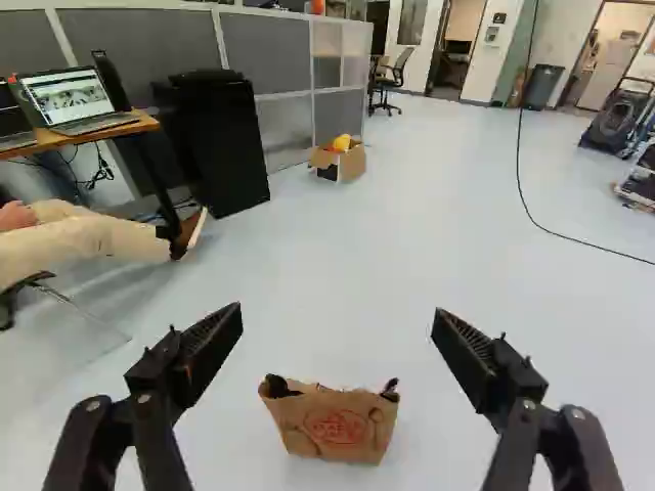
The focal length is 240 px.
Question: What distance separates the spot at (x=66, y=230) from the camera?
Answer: The distance between the lens and the spot at (x=66, y=230) is 2.3 ft.

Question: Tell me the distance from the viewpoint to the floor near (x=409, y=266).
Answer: The distance between the lens and the floor near (x=409, y=266) is 4.8 ft.

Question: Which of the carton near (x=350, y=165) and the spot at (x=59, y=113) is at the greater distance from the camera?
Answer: Comparing how far the carton near (x=350, y=165) and the spot at (x=59, y=113) are from the camera, the farther is the carton near (x=350, y=165).

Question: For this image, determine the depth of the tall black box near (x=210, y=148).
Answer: The distance from the camera to the tall black box near (x=210, y=148) comes out to 4.5 ft.

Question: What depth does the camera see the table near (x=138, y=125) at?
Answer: Relative to the camera, the table near (x=138, y=125) sits at a depth of 2.8 ft.

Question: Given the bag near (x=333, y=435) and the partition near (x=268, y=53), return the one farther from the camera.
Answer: In this photo, of the bag near (x=333, y=435) and the partition near (x=268, y=53), the more distant one is the partition.

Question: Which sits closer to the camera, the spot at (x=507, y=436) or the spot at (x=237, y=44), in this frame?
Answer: Measured from the camera, the closer of the spot at (x=507, y=436) and the spot at (x=237, y=44) is the spot at (x=507, y=436).

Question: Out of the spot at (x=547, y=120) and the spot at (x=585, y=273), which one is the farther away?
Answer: Of the spot at (x=547, y=120) and the spot at (x=585, y=273), the one sitting further away is the spot at (x=547, y=120).

